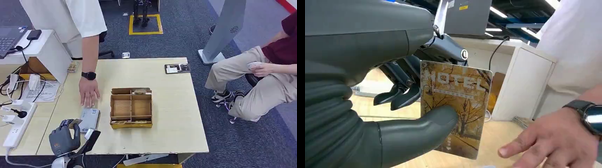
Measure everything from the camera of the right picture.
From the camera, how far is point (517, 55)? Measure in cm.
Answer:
45.5 cm
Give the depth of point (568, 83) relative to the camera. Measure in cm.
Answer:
55.2 cm
